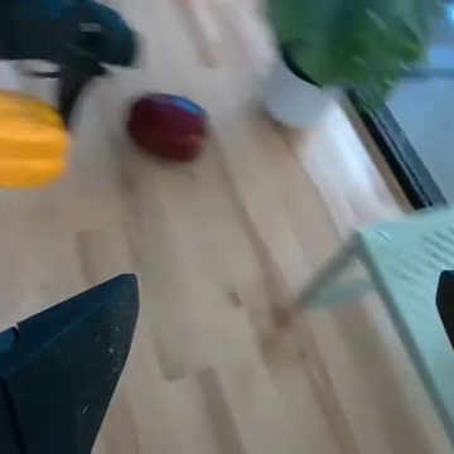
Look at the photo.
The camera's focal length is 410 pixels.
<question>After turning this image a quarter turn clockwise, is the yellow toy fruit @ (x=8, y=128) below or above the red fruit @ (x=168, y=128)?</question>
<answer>above</answer>
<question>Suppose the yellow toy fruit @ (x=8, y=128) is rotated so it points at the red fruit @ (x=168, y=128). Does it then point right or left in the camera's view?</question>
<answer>right</answer>
